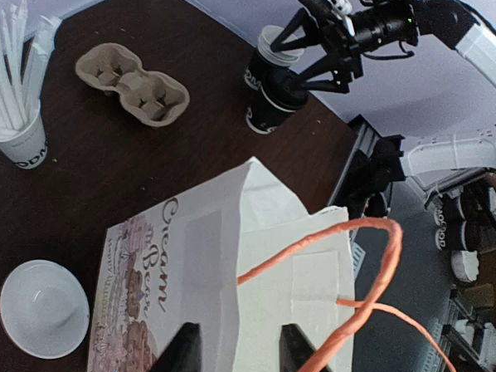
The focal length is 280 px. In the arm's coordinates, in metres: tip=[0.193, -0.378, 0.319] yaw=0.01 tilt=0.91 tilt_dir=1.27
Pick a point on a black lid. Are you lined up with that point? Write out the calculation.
Black lid: at (277, 80)
Spot straight below the gripper: (160, 314)
Offset right in the picture ≈ 0.132 m
Offset up in the picture ≈ 0.352 m
Picture right, in the arm's axes = (cos(yaw), sin(yaw)) = (cos(0.01), sin(0.01)) = (1.000, 0.010)
Picture up, in the arm's axes = (-sin(yaw), cos(yaw)) = (-0.010, 1.000)
Move = offset right · picture right + offset up · picture up = 0.132 · (1.000, 0.010) + 0.352 · (-0.010, 1.000) = (0.128, 0.353) m
New position = tip + move = (0.193, -0.378) + (0.128, 0.353) = (0.321, -0.025) m
Length of the move = √(0.128² + 0.353²) = 0.375 m
Lined up (within 0.02 m)? 0.375 ≥ 0.02, so no
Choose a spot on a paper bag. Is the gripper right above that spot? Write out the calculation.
Paper bag: at (174, 260)
Spot straight below the gripper: (160, 314)
Offset right in the picture ≈ -0.012 m (measured in the arm's xy plane; from this camera angle, the point appears right of the landing spot)
Offset up in the picture ≈ 0.044 m
Picture right, in the arm's axes = (cos(yaw), sin(yaw)) = (cos(0.01), sin(0.01)) = (1.000, 0.010)
Picture up, in the arm's axes = (-sin(yaw), cos(yaw)) = (-0.010, 1.000)
Move = offset right · picture right + offset up · picture up = -0.012 · (1.000, 0.010) + 0.044 · (-0.010, 1.000) = (-0.012, 0.044) m
New position = tip + move = (0.193, -0.378) + (-0.012, 0.044) = (0.181, -0.334) m
Length of the move = √((-0.012)² + 0.044²) = 0.046 m
Lined up (within 0.02 m)? 0.046 ≥ 0.02, so no
